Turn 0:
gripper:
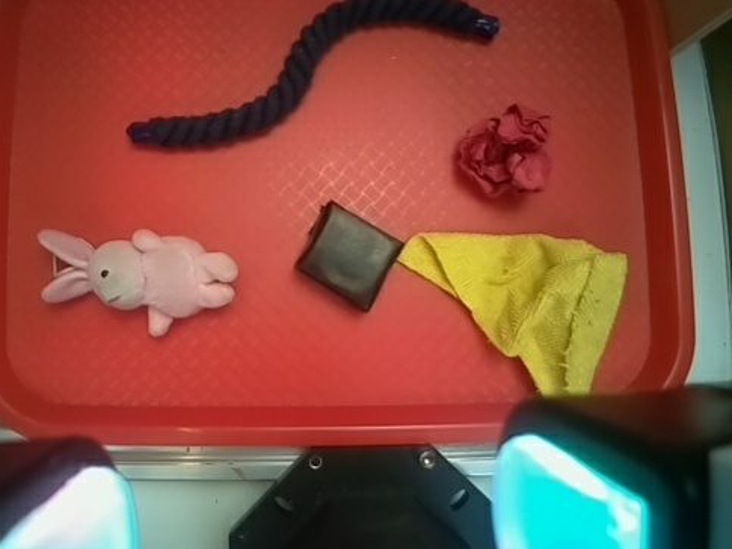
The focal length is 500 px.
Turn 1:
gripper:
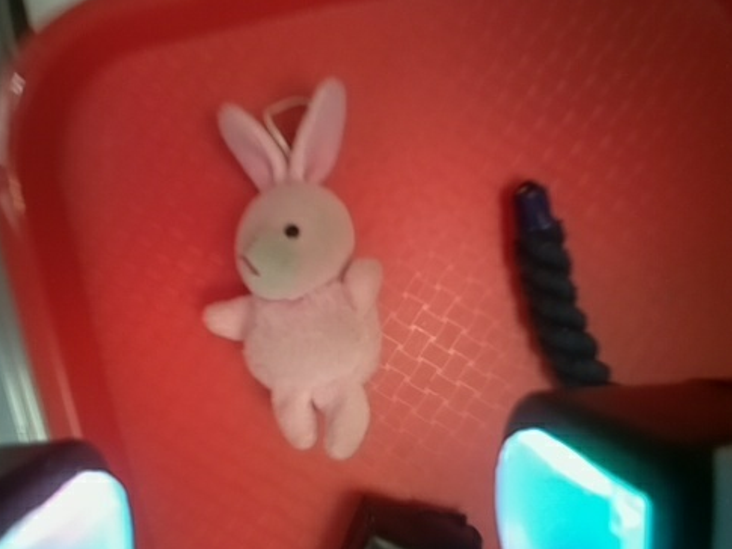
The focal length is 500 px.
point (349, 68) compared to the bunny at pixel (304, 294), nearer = bunny at pixel (304, 294)
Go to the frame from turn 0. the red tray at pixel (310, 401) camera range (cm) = 26.2
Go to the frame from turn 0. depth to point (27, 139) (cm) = 25.6
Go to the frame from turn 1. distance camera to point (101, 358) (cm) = 15.2
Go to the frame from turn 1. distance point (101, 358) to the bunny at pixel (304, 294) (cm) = 7.3
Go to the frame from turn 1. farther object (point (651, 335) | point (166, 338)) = point (651, 335)
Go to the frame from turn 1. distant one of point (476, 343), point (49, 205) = point (476, 343)
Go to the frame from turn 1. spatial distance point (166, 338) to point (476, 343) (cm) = 10.3
